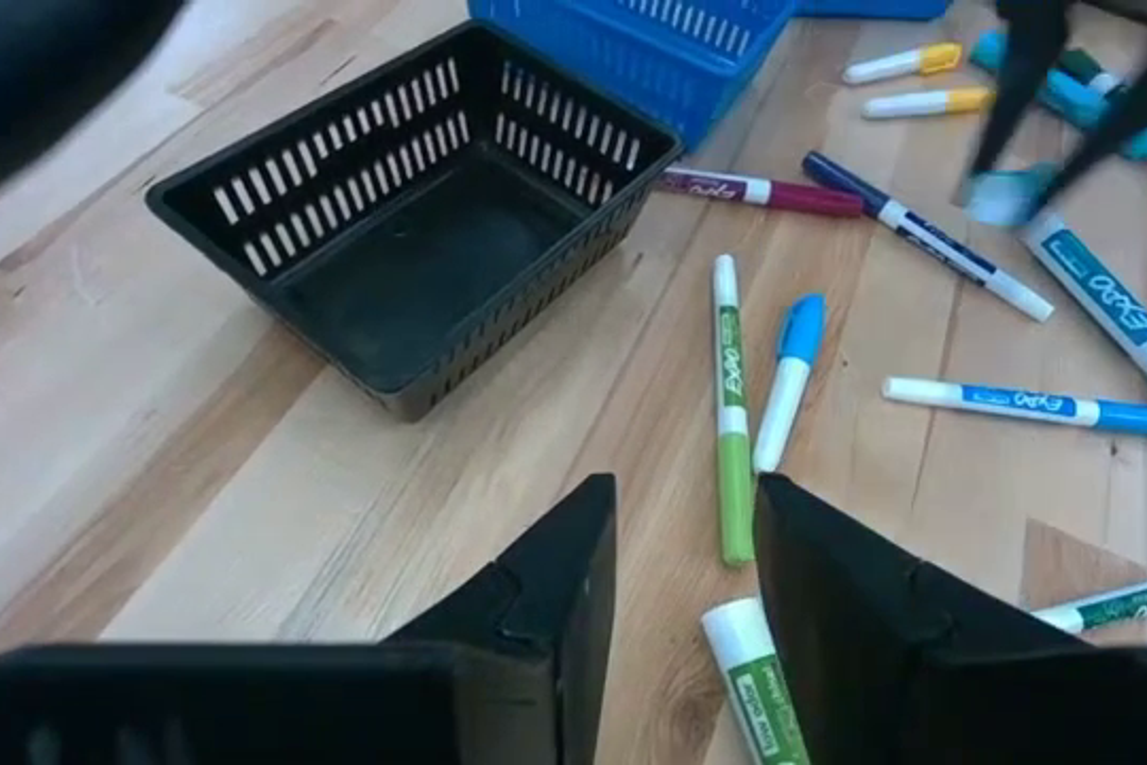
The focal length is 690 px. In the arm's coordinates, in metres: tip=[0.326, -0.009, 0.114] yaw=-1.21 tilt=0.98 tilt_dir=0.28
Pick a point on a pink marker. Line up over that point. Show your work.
Pink marker: pixel (780, 194)
Where the gripper would land: (616, 687)
Offset right in the picture ≈ 0.074 m
Offset up in the picture ≈ 0.218 m
Picture right, in the arm's axes = (cos(yaw), sin(yaw)) = (cos(-1.21), sin(-1.21)) = (0.353, -0.936)
Picture up, in the arm's axes = (-sin(yaw), cos(yaw)) = (0.936, 0.353)
Move = offset right · picture right + offset up · picture up = 0.074 · (0.353, -0.936) + 0.218 · (0.936, 0.353) = (0.230, 0.008) m
New position = tip + move = (0.326, -0.009) + (0.230, 0.008) = (0.556, -0.001) m
Length of the move = √(0.230² + 0.008²) = 0.230 m
Lined up to begin with (within 0.02 m)? 0.230 ≥ 0.02, so no
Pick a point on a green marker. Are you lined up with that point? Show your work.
Green marker: pixel (733, 421)
Where the gripper would land: (616, 687)
Offset right in the picture ≈ 0.040 m
Offset up in the picture ≈ 0.090 m
Picture right, in the arm's axes = (cos(yaw), sin(yaw)) = (cos(-1.21), sin(-1.21)) = (0.353, -0.936)
Picture up, in the arm's axes = (-sin(yaw), cos(yaw)) = (0.936, 0.353)
Move = offset right · picture right + offset up · picture up = 0.040 · (0.353, -0.936) + 0.090 · (0.936, 0.353) = (0.098, -0.006) m
New position = tip + move = (0.326, -0.009) + (0.098, -0.006) = (0.424, -0.015) m
Length of the move = √(0.098² + (-0.006)²) = 0.098 m
Lined up (within 0.02 m)? 0.098 ≥ 0.02, so no
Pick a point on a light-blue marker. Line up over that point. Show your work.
Light-blue marker: pixel (1092, 413)
Where the gripper would land: (616, 687)
Offset right in the picture ≈ 0.193 m
Offset up in the picture ≈ 0.106 m
Picture right, in the arm's axes = (cos(yaw), sin(yaw)) = (cos(-1.21), sin(-1.21)) = (0.353, -0.936)
Picture up, in the arm's axes = (-sin(yaw), cos(yaw)) = (0.936, 0.353)
Move = offset right · picture right + offset up · picture up = 0.193 · (0.353, -0.936) + 0.106 · (0.936, 0.353) = (0.167, -0.143) m
New position = tip + move = (0.326, -0.009) + (0.167, -0.143) = (0.493, -0.152) m
Length of the move = √(0.167² + (-0.143)²) = 0.220 m
Lined up to begin with (within 0.02 m)? 0.220 ≥ 0.02, so no
